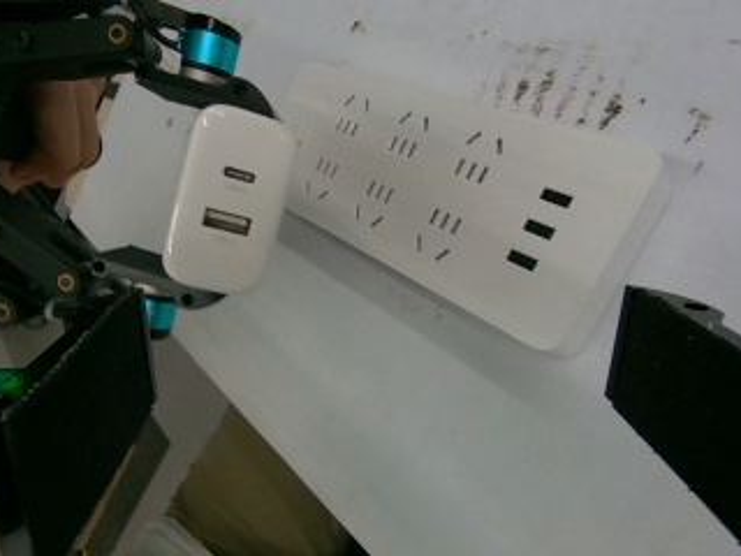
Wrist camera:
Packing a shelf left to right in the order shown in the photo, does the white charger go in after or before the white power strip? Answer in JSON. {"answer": "before"}
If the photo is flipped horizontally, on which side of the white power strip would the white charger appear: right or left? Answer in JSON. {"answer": "right"}
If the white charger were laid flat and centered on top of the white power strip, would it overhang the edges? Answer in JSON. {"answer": "no"}
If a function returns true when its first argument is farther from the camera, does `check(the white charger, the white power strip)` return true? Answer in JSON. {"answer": "no"}
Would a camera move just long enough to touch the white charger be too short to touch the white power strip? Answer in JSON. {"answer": "yes"}
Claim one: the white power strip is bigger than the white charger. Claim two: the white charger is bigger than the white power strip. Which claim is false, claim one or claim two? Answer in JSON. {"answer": "claim two"}
